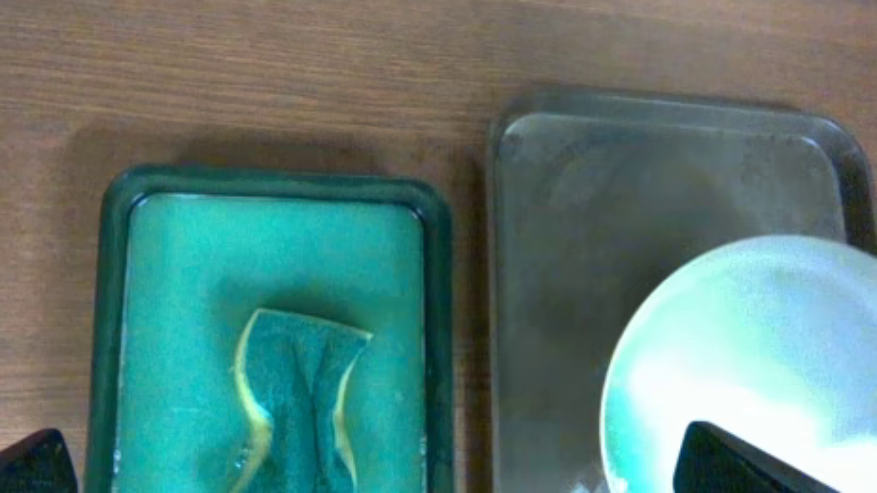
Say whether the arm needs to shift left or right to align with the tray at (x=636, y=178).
For the tray at (x=636, y=178), it's right.
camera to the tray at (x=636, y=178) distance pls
Depth: 430 mm.
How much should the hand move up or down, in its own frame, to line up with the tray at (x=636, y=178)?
It's 75 mm down in the gripper's frame.
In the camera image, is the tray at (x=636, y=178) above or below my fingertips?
The tray at (x=636, y=178) appears above the fingertips in the camera image.
